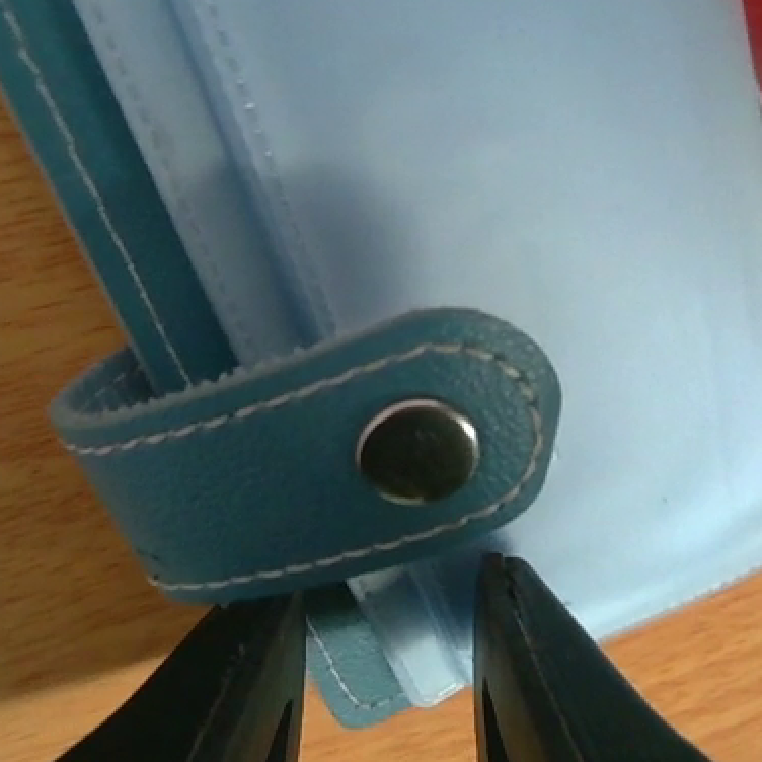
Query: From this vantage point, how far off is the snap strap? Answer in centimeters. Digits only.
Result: 6.2
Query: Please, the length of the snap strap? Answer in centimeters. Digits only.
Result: 3.9
